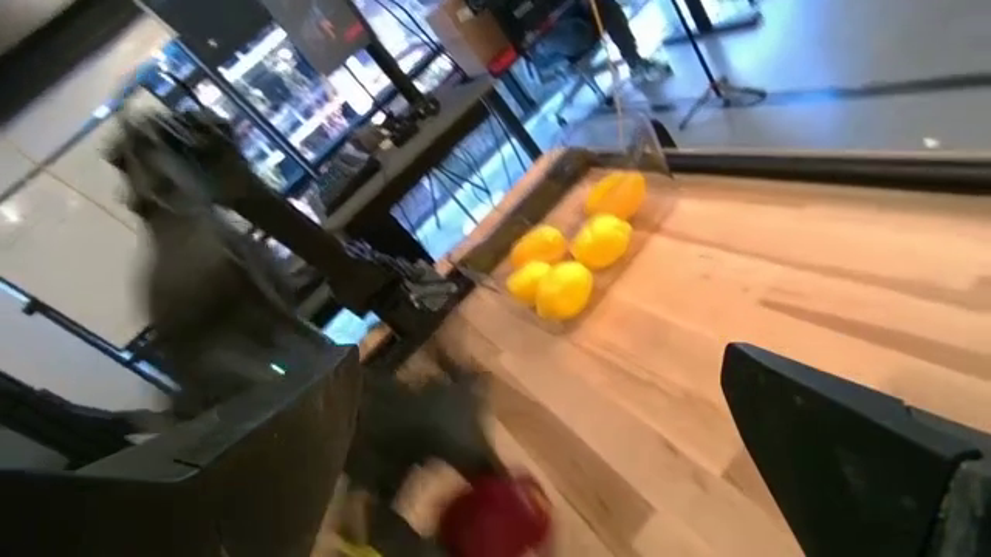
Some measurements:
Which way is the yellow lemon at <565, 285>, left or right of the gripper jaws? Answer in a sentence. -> That's right.
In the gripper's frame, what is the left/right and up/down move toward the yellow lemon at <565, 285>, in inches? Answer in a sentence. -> The gripper should go 2.1 in to the right and 5.5 in down.
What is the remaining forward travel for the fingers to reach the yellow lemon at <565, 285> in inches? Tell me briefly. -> Roughly 15.9 in.
